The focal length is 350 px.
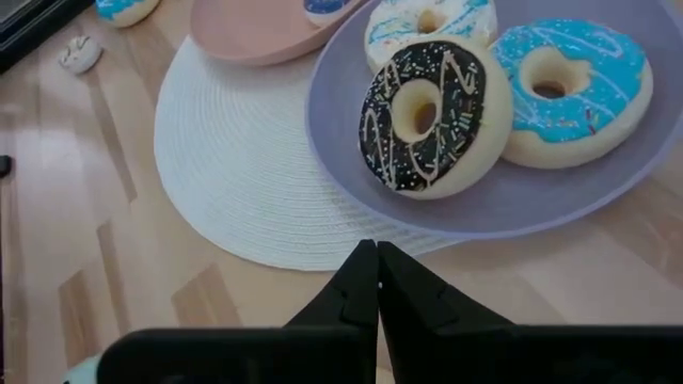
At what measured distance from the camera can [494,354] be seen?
0.130 ft

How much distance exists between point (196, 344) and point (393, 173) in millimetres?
144

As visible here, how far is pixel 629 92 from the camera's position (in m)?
0.152

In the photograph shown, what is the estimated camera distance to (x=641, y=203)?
162mm

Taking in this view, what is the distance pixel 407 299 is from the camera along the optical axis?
7.1cm

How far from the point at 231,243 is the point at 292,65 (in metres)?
0.150

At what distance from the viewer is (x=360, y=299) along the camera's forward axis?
2.70 inches

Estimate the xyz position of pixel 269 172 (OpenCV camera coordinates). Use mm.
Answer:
(-50, -15, 240)

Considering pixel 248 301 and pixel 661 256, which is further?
pixel 248 301

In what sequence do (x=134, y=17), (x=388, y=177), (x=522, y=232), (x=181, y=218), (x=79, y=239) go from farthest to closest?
(x=134, y=17)
(x=79, y=239)
(x=181, y=218)
(x=388, y=177)
(x=522, y=232)

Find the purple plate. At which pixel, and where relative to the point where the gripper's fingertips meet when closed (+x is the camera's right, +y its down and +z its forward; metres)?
(555, 192), offset (0.093, -0.019, 0.059)

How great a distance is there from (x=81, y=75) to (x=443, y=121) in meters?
0.432

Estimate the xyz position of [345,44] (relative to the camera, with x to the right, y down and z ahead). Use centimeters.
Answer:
(0.2, -10.5, 24.2)

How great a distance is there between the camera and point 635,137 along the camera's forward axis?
16.0 cm

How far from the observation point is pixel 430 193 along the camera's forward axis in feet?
0.536

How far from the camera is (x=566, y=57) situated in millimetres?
169

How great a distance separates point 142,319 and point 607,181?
27.3cm

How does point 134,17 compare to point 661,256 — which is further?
point 134,17
